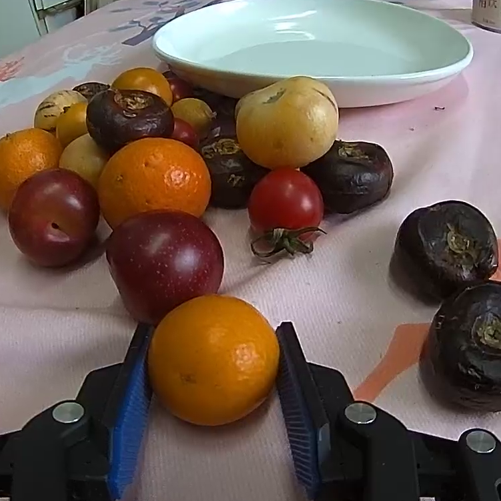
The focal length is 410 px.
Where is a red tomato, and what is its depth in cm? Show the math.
Location: (283, 201)
Opposite edges: (248, 202), (321, 195)
Apparent size = √((321 - 248)² + (202 - 195)²) = 73 px
Actual size ≈ 2.8 cm
Depth = focal length × actual size / apparent size = 410 × 2.8 / 73 = 15.7 cm
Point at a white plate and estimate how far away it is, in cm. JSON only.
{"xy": [376, 53], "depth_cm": 31.4}
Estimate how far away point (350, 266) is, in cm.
14.7
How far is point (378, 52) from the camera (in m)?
0.316
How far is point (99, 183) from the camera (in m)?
0.159
